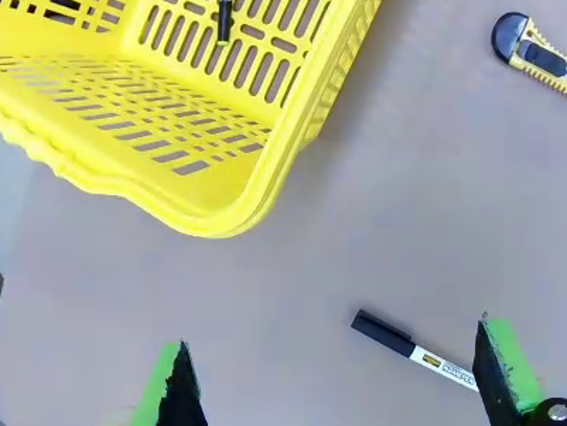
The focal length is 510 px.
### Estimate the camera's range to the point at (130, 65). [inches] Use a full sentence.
From the viewpoint of this photo, the point at (130, 65) is 14.7 inches away.

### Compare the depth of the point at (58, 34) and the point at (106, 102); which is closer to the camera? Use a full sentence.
Of the point at (106, 102) and the point at (58, 34), the one nearer the lens is the point at (106, 102).

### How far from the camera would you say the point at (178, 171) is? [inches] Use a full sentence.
The point at (178, 171) appears at a camera distance of 9.1 inches.

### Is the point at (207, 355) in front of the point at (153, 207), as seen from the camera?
No

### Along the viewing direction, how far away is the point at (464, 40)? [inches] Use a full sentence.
Measured from the camera, the point at (464, 40) is 13.1 inches away.

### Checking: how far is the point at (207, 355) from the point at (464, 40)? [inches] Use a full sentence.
The actual distance between the point at (207, 355) and the point at (464, 40) is close to 12.8 inches.

